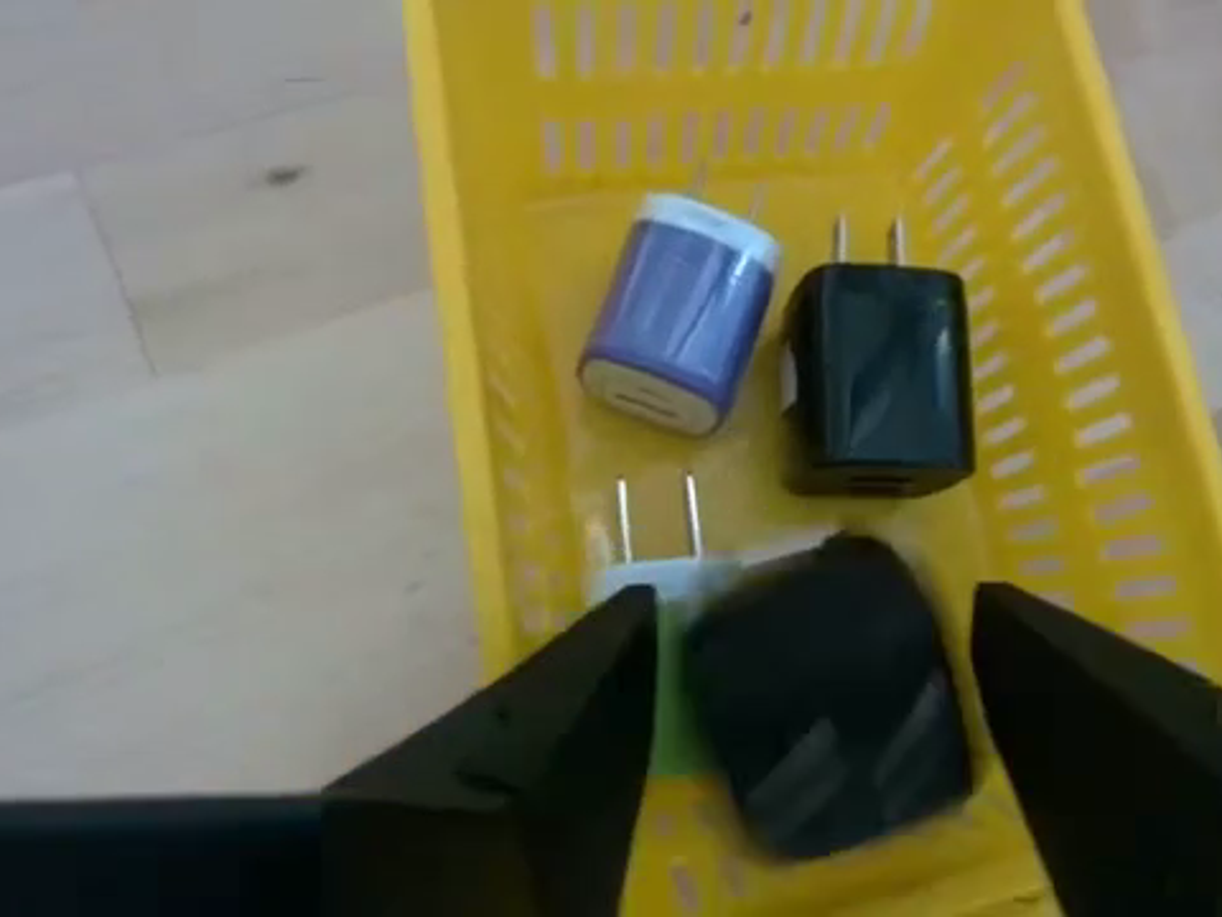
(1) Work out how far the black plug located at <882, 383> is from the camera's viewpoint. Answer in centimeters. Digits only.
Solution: 15.0
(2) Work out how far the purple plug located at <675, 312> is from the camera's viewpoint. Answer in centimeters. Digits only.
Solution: 14.9
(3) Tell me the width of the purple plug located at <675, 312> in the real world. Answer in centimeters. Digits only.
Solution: 2.8
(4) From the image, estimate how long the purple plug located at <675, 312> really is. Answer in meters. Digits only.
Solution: 0.042
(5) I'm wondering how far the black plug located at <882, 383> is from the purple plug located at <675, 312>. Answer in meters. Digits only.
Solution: 0.039
